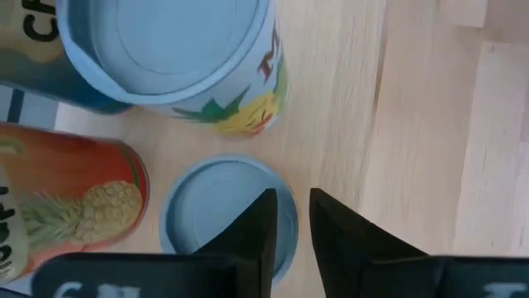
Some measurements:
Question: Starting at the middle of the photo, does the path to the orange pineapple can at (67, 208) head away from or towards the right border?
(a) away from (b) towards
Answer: a

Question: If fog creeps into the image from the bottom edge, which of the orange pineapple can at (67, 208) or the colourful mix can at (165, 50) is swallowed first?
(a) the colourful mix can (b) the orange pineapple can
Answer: b

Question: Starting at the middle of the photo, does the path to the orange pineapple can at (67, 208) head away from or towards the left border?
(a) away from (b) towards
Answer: b

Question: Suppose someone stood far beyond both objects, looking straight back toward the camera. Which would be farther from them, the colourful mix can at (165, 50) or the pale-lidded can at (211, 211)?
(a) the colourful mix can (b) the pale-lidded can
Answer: a

